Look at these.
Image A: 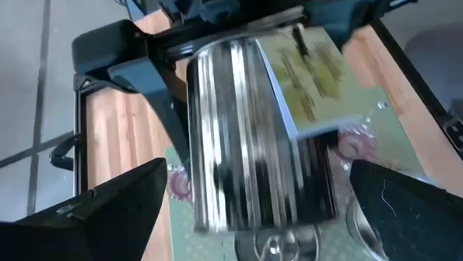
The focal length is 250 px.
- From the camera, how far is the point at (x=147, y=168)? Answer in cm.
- 9.5 cm
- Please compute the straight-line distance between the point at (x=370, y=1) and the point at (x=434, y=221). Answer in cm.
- 14.8 cm
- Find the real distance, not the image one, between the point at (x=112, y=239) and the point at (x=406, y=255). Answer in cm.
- 8.8 cm
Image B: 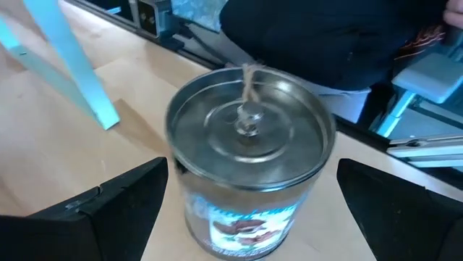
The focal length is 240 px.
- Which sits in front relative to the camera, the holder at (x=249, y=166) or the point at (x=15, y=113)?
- the holder at (x=249, y=166)
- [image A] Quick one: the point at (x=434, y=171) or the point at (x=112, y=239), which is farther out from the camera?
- the point at (x=434, y=171)
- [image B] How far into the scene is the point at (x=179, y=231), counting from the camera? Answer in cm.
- 16.0 cm
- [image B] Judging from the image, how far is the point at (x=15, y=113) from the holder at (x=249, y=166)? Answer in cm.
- 27.4 cm
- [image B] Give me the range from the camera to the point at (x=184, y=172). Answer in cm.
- 9.6 cm
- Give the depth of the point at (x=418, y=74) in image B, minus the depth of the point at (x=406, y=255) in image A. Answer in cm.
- 39.4 cm
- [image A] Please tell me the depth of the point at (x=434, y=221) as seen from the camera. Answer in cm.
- 6.6 cm
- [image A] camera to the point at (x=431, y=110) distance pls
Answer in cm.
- 42.9 cm
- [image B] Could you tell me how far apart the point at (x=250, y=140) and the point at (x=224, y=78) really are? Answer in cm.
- 4.2 cm
